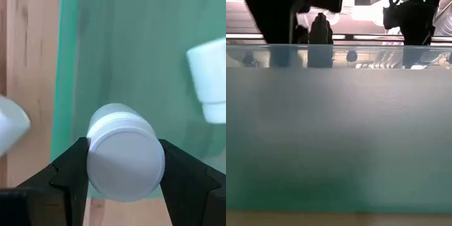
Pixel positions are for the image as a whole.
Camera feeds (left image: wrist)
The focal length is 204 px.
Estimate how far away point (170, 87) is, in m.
0.204
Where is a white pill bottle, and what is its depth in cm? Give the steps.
Location: (125, 154)
Edge pixels: (88, 152), (164, 152)
Size in the image = 164 - 88 = 76 px
True size ≈ 3.4 cm
Distance = focal length * true size / size in the image = 204 * 3.4 / 76 = 9.1 cm
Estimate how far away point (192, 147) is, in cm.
21.8
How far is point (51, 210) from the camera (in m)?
0.049
